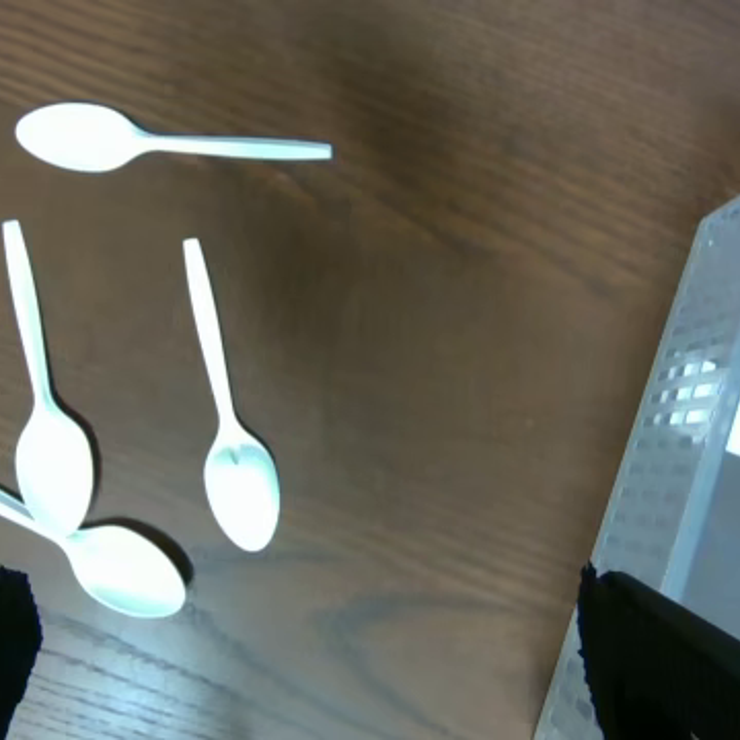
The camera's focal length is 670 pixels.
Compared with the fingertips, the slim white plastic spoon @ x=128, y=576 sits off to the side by 3.5 inches to the left.
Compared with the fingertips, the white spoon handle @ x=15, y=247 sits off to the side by 6.1 inches to the left.
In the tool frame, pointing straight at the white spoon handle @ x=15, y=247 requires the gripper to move down.
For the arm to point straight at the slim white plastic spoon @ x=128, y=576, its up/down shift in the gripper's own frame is 6.7 inches down.
